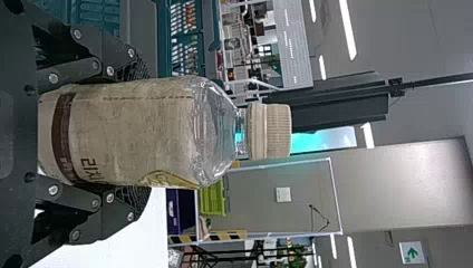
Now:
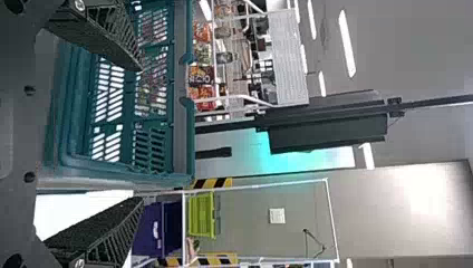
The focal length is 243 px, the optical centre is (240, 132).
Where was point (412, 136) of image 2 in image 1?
[412, 116]
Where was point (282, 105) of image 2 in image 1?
[288, 88]
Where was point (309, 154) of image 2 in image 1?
[313, 135]
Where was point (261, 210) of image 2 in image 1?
[268, 190]
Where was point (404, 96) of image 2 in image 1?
[404, 76]
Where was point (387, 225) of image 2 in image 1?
[388, 199]
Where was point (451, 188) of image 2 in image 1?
[448, 163]
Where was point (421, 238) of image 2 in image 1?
[419, 211]
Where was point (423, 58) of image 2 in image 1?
[424, 39]
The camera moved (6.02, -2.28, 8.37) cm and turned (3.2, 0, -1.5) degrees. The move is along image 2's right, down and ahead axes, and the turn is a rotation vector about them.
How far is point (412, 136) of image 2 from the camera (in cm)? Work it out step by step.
Same point in image 1: (412, 116)
Lens distortion: small
Without the rotation = (412, 116) rotated by (-3.2, 0, 1.5) degrees = (412, 134)
Parallax in y = 134 - 136 = -2 px, too small to triangulate
Depth ≈ 261.8 cm
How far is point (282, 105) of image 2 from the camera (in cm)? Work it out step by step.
Same point in image 1: (288, 88)
Lens distortion: small
Without the rotation = (288, 88) rotated by (-3.2, 0, 1.5) degrees = (289, 103)
Parallax in x = 289 - 282 = 7 px, too small to triangulate
Depth ≈ 154.3 cm
